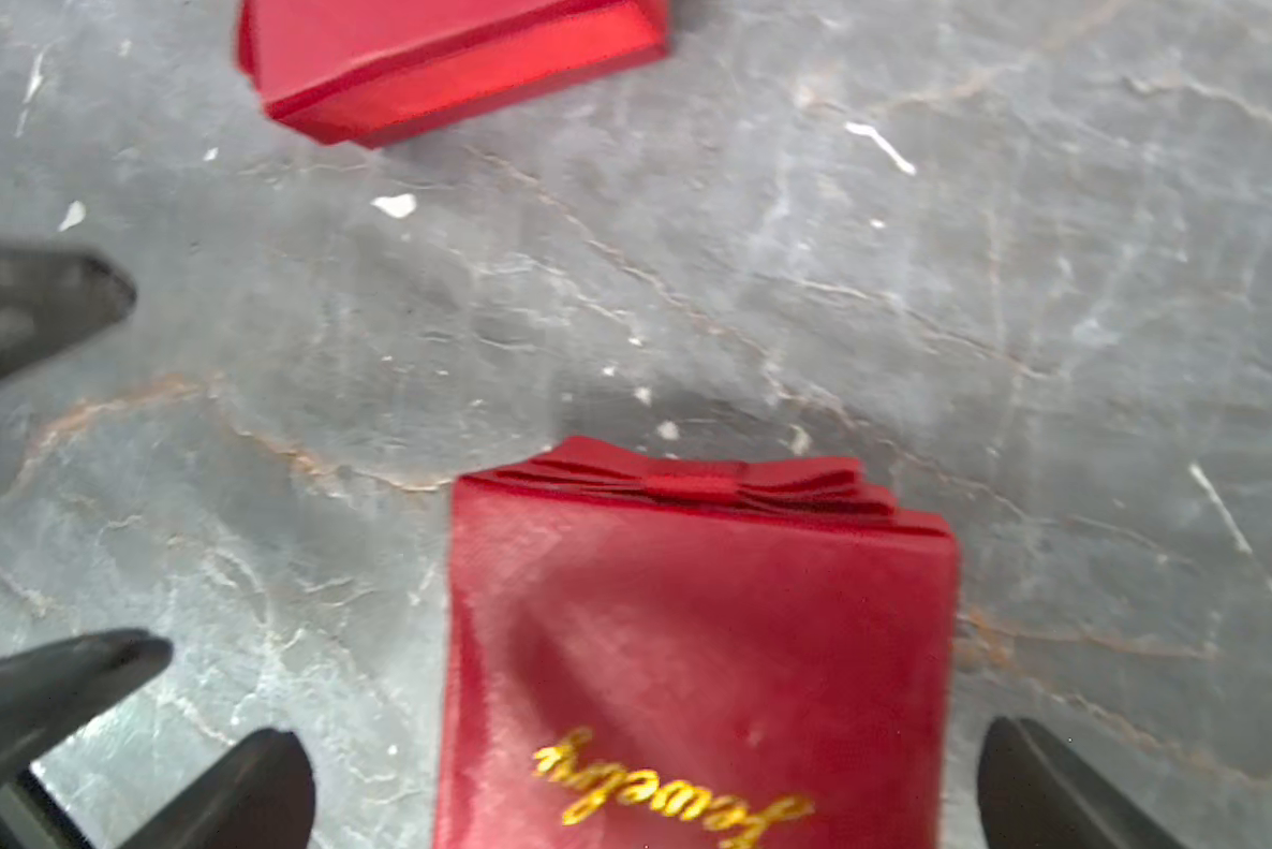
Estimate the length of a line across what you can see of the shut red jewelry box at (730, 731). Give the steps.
Real span ≈ 8.0 cm
Opposite edges: (445, 712), (941, 745)
Span in pixels = √((941 - 445)² + (745 - 712)²) = 497 px
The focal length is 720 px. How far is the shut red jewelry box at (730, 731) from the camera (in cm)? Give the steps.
Distance = focal length × real span / span in pixels = 720 × 8.0 / 497 = 11.6 cm
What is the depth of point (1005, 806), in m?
0.090
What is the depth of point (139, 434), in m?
0.204
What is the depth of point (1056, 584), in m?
0.131
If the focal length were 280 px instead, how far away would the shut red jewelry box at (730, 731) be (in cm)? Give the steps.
Distance = focal length × real span / span in pixels = 280 × 8.0 / 497 = 4.5 cm
